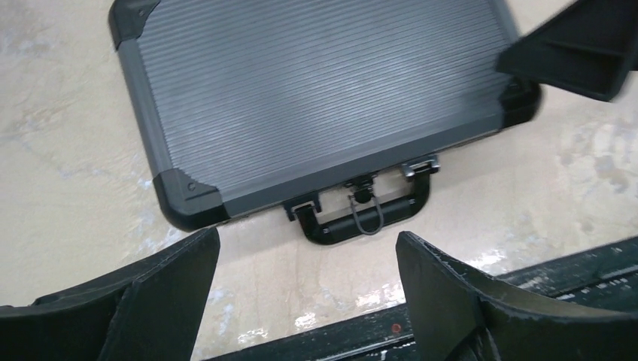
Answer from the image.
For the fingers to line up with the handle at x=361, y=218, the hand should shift 1.9 inches to the right.
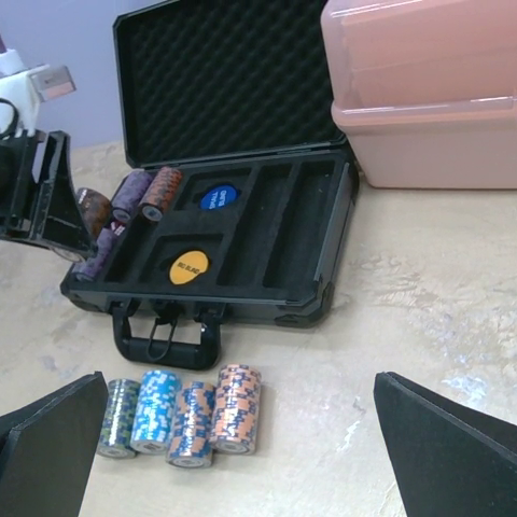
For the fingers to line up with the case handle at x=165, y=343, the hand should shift 3.2 inches to the left.
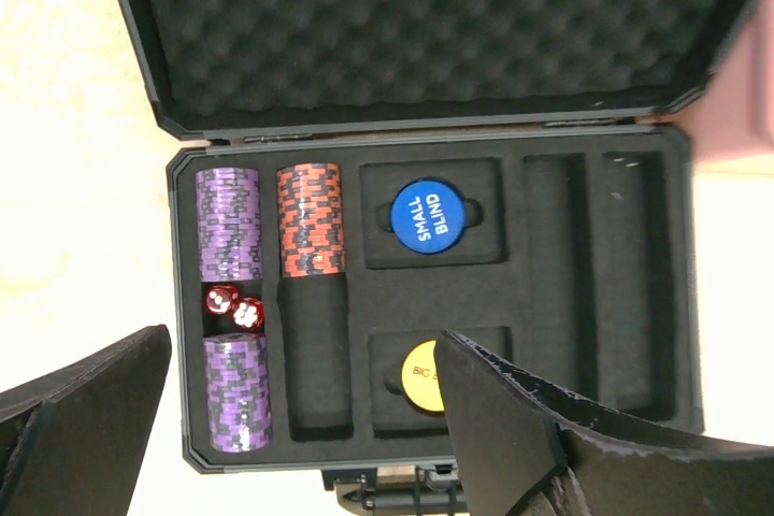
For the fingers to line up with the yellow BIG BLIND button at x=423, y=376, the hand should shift 2.9 inches to the right.
